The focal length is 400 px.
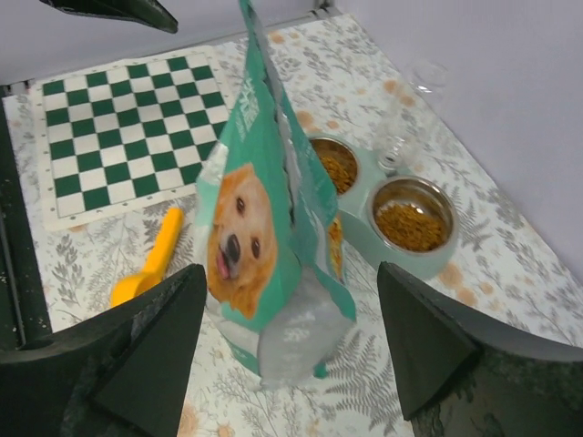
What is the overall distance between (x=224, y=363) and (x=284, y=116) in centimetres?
37.5

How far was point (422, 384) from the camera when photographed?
99 millimetres

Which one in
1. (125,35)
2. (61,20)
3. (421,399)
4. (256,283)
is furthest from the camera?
(125,35)

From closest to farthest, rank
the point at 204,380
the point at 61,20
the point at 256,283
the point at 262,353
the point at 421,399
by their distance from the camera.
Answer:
the point at 421,399 → the point at 256,283 → the point at 262,353 → the point at 204,380 → the point at 61,20

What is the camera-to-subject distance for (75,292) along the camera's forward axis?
1.713 ft

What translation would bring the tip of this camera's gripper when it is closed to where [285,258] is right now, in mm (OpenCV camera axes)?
(-3, 3, 83)

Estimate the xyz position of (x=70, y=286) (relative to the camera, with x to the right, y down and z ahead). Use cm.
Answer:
(-29.6, 9.1, 52.5)

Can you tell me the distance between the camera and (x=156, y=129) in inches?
26.29

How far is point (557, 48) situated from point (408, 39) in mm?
292

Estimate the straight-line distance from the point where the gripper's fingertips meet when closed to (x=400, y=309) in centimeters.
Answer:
4.5

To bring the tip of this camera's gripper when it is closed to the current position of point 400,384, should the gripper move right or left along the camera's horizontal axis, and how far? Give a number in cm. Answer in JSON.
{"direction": "right", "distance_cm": 3.4}

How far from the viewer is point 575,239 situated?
57.7cm

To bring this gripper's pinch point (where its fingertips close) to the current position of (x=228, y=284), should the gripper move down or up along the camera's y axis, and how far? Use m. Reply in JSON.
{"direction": "down", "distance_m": 0.032}

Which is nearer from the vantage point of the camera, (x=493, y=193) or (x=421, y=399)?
(x=421, y=399)

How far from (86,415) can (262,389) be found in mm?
447

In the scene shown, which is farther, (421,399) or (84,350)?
(421,399)

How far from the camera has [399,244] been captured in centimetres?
56.7

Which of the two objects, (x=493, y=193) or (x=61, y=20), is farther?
(x=61, y=20)

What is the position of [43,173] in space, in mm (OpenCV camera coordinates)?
(-385, -70, 609)

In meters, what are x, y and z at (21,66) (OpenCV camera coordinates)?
(-0.511, -0.288, 0.742)

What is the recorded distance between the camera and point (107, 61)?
78.3 cm

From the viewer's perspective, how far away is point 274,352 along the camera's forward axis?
14.12 inches

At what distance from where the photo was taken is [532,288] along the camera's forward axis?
22.69 inches

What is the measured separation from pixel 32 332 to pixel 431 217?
0.57 meters

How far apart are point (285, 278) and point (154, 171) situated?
18.21 inches

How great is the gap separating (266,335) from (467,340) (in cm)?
26.5

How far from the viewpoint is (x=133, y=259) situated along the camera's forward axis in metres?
0.55
